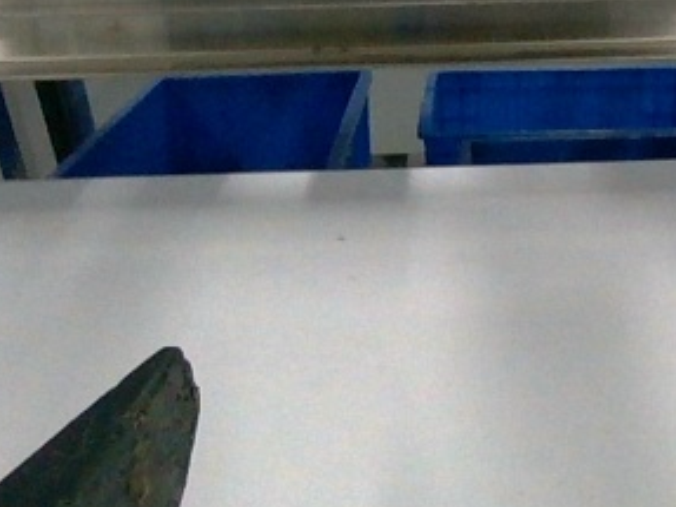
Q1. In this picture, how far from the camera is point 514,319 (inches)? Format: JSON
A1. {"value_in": 17.0}

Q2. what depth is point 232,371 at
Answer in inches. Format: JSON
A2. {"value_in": 16.8}

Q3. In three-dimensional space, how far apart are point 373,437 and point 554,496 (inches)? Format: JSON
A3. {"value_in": 3.0}

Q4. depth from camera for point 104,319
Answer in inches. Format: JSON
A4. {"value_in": 18.5}

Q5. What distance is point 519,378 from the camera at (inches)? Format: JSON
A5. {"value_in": 15.7}

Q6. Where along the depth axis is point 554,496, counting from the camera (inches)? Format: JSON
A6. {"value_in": 13.7}

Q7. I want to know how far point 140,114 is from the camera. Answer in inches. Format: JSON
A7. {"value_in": 56.9}

